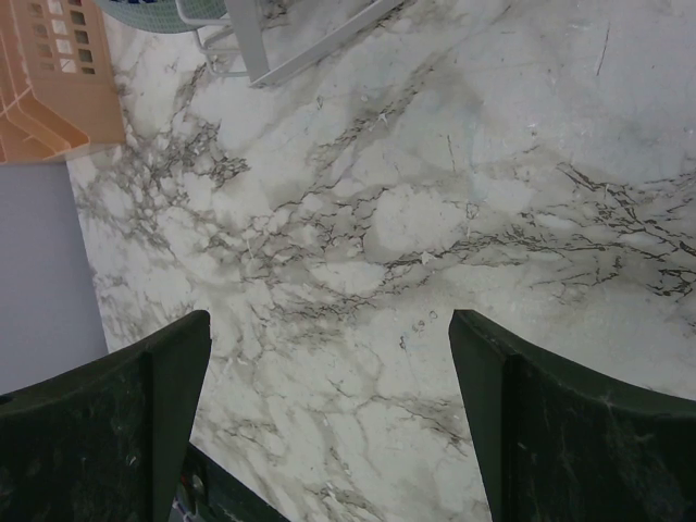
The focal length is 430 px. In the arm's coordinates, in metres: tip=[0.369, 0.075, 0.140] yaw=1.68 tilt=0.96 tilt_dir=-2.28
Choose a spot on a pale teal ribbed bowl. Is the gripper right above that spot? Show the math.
Pale teal ribbed bowl: pixel (160, 22)
Spot straight below the gripper: (492, 257)
Error right in the image ≈ -0.159 m
Error up in the image ≈ 0.130 m
Image right, in the arm's axes = (cos(yaw), sin(yaw)) = (cos(1.68), sin(1.68)) = (-0.109, 0.994)
Image up, in the arm's axes = (-sin(yaw), cos(yaw)) = (-0.994, -0.109)
Move = error right × image right + error up × image up = -0.159 × (-0.109, 0.994) + 0.130 × (-0.994, -0.109) = (-0.112, -0.172) m
Goal = tip + move = (0.369, 0.075) + (-0.112, -0.172) = (0.257, -0.097) m
Length of the move = √((-0.112)² + (-0.172)²) = 0.205 m
Lined up (within 0.02 m)? 0.205 ≥ 0.02, so no
